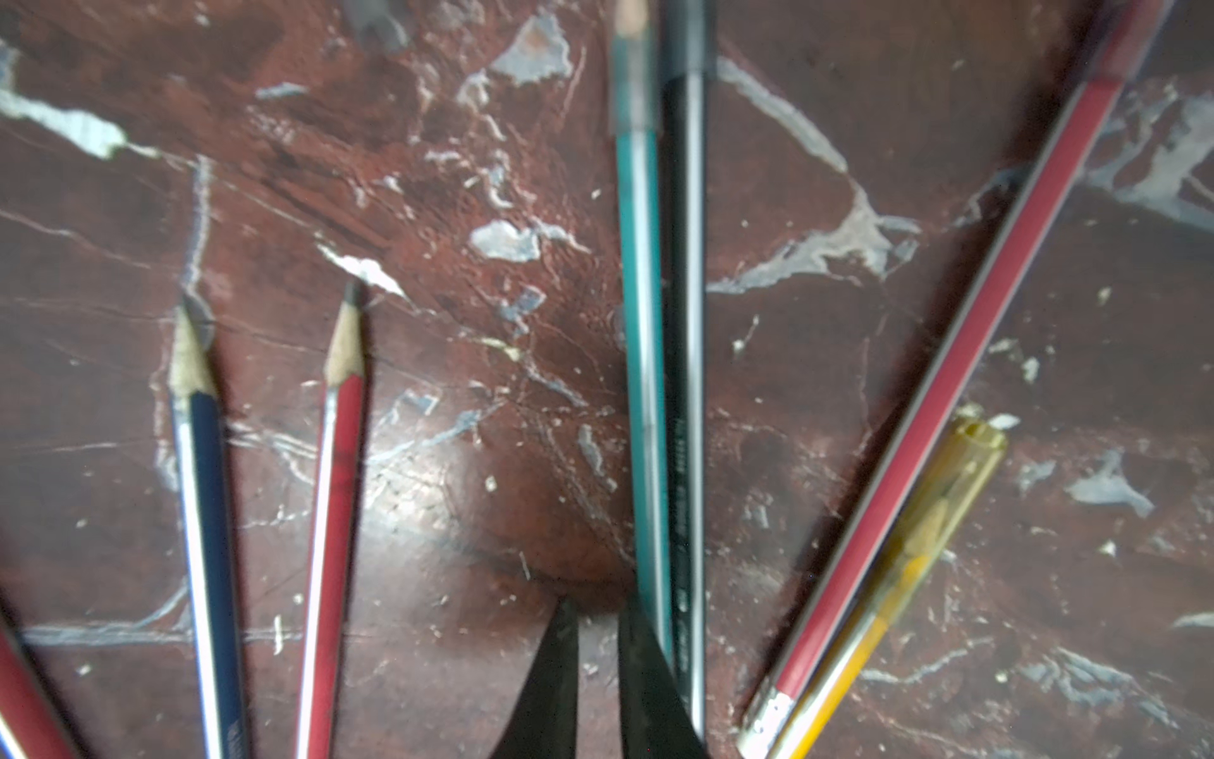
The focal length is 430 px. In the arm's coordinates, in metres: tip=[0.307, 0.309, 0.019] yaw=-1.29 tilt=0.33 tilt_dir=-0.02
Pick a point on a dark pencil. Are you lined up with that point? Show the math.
Dark pencil: at (191, 386)
Going straight down, the gripper lands at: (597, 600)
Error right in the picture ≈ -0.077 m
Error up in the picture ≈ 0.050 m
Picture right, in the arm's axes = (cos(yaw), sin(yaw)) = (cos(-1.29), sin(-1.29)) = (0.277, -0.961)
Picture up, in the arm's axes = (-sin(yaw), cos(yaw)) = (0.961, 0.277)
Move = error right × picture right + error up × picture up = -0.077 × (0.277, -0.961) + 0.050 × (0.961, 0.277) = (0.027, 0.088) m
Goal = tip + move = (0.307, 0.309) + (0.027, 0.088) = (0.334, 0.397) m
Length of the move = √(0.027² + 0.088²) = 0.092 m
Lined up (within 0.02 m)? 0.092 ≥ 0.02, so no
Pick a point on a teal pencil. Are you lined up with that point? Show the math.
Teal pencil: at (634, 61)
Going straight down, the gripper lands at: (597, 600)
Error right in the picture ≈ 0.005 m
Error up in the picture ≈ 0.103 m
Picture right, in the arm's axes = (cos(yaw), sin(yaw)) = (cos(-1.29), sin(-1.29)) = (0.277, -0.961)
Picture up, in the arm's axes = (-sin(yaw), cos(yaw)) = (0.961, 0.277)
Move = error right × picture right + error up × picture up = 0.005 × (0.277, -0.961) + 0.103 × (0.961, 0.277) = (0.100, 0.024) m
Goal = tip + move = (0.307, 0.309) + (0.100, 0.024) = (0.407, 0.333) m
Length of the move = √(0.100² + 0.024²) = 0.103 m
Lined up (within 0.02 m)? 0.103 ≥ 0.02, so no
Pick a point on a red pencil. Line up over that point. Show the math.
Red pencil: at (343, 365)
Going straight down, the gripper lands at: (597, 600)
Error right in the picture ≈ -0.050 m
Error up in the picture ≈ 0.053 m
Picture right, in the arm's axes = (cos(yaw), sin(yaw)) = (cos(-1.29), sin(-1.29)) = (0.277, -0.961)
Picture up, in the arm's axes = (-sin(yaw), cos(yaw)) = (0.961, 0.277)
Move = error right × picture right + error up × picture up = -0.050 × (0.277, -0.961) + 0.053 × (0.961, 0.277) = (0.037, 0.063) m
Goal = tip + move = (0.307, 0.309) + (0.037, 0.063) = (0.344, 0.372) m
Length of the move = √(0.037² + 0.063²) = 0.073 m
Lined up to begin with (within 0.02 m)? 0.073 ≥ 0.02, so no
